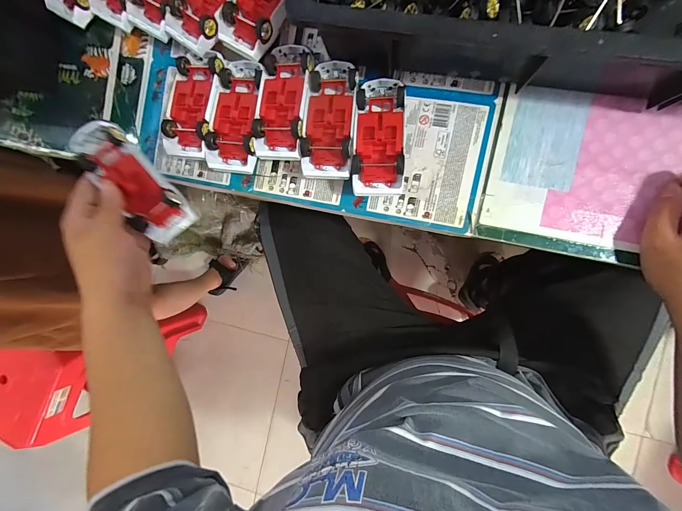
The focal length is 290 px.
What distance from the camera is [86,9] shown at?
0.357 m

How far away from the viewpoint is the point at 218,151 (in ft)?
1.140

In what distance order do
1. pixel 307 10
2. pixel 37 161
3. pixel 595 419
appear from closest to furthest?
pixel 307 10 → pixel 595 419 → pixel 37 161

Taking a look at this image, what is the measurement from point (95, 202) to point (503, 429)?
450 millimetres

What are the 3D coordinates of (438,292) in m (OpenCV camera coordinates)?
(0.342, 0.131, 1.029)

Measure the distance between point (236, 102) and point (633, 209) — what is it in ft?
1.422

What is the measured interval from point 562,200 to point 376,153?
0.657 feet

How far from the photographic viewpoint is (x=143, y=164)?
308mm

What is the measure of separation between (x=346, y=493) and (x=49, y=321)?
1.868 feet

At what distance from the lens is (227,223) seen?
3.296ft

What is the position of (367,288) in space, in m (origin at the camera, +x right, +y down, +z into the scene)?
(0.043, 0.054, 0.472)

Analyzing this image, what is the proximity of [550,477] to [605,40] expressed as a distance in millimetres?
344

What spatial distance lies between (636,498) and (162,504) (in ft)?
1.260

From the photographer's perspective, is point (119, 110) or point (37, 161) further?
point (37, 161)

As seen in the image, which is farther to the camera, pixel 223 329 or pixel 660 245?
pixel 223 329

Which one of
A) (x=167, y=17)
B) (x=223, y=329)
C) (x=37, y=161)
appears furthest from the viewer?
(x=223, y=329)

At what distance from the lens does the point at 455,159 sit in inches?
12.80

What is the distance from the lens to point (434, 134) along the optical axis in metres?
0.326

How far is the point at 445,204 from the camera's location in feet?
1.077

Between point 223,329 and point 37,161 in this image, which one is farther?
point 223,329

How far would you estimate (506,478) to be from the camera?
247mm

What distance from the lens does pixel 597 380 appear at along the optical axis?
15.00 inches

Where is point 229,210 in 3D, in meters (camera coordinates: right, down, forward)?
(-0.370, -0.149, 0.973)
